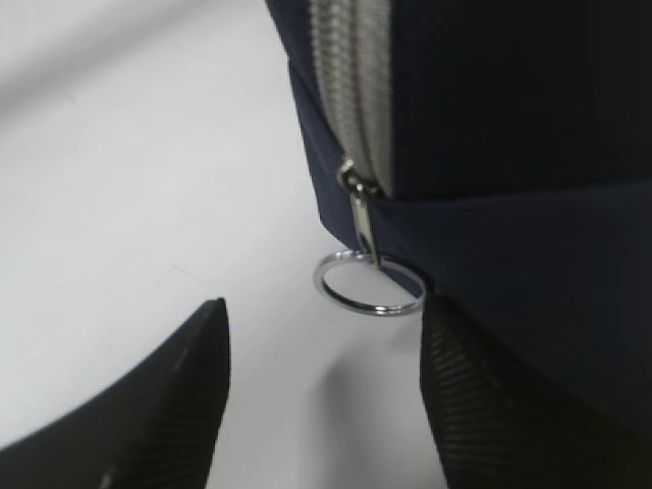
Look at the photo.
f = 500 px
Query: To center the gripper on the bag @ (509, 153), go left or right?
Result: Looks like right.
